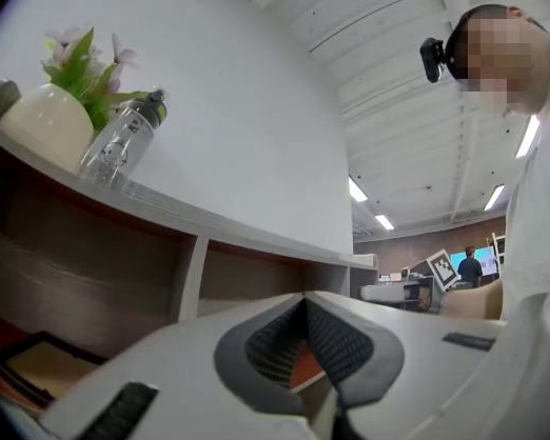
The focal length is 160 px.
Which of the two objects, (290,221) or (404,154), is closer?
(290,221)

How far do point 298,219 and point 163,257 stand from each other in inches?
13.50

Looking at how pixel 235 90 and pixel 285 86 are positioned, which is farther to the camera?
pixel 285 86

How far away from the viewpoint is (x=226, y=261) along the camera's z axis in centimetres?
30.0

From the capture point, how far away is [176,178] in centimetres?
25.9

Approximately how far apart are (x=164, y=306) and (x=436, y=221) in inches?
207.78

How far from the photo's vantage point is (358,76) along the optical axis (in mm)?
1084

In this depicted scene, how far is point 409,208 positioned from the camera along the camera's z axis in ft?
9.64

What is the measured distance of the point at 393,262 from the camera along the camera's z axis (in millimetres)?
3557

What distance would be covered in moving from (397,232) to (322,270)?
4604 mm

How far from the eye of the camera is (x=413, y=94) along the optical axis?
3.263ft

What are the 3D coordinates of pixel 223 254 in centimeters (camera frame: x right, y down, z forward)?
(-9.9, 6.6, 29.9)

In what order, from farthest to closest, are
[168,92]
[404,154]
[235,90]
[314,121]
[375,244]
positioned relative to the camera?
[375,244] > [404,154] > [314,121] > [235,90] > [168,92]

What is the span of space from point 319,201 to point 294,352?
1.705 feet

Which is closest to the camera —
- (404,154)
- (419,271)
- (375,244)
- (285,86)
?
(419,271)

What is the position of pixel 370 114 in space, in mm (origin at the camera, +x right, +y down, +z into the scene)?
(1073, -1235, 1424)

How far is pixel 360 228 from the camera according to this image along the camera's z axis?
158.54 inches

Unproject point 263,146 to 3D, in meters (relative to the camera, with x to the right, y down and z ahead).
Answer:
(-0.033, -0.202, 0.416)

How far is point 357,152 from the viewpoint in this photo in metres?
2.00

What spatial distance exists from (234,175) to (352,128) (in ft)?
6.61

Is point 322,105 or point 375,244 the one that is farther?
point 375,244

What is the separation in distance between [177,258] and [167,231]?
9.4 centimetres

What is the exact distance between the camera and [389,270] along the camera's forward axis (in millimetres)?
3577
